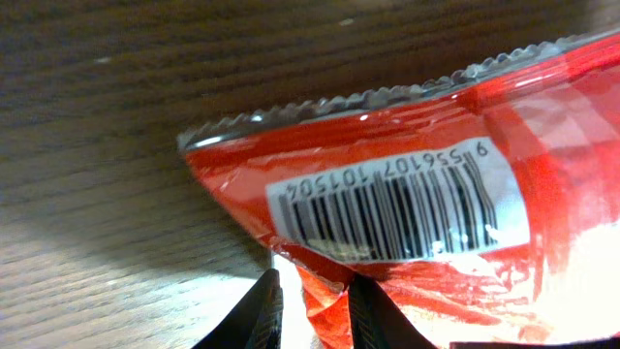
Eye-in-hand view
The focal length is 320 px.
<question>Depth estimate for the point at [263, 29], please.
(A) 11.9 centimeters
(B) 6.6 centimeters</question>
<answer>(B) 6.6 centimeters</answer>
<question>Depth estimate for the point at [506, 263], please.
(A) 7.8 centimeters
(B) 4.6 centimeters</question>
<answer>(A) 7.8 centimeters</answer>
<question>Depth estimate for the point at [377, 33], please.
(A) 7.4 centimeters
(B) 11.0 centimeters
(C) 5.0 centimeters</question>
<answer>(A) 7.4 centimeters</answer>
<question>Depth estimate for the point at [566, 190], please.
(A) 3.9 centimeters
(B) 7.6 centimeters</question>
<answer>(B) 7.6 centimeters</answer>
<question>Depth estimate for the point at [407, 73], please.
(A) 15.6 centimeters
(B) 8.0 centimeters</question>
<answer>(B) 8.0 centimeters</answer>
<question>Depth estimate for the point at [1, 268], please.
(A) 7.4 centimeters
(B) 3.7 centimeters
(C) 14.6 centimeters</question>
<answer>(A) 7.4 centimeters</answer>
